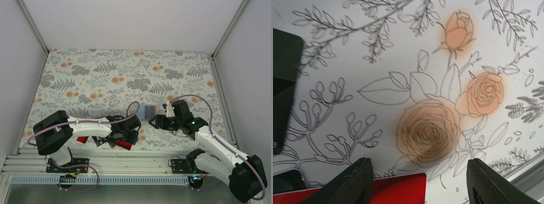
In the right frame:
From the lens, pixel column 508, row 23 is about 10.2 cm away.
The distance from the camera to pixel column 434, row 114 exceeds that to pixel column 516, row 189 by 4.4 cm.
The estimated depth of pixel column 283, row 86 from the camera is 8.0 cm.
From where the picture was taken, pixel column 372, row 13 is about 8.3 cm away.
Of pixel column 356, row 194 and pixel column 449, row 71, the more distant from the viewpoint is pixel column 449, row 71.
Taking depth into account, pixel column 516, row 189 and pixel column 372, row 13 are 9.0 cm apart.
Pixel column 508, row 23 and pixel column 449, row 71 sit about 4.5 cm from each other.
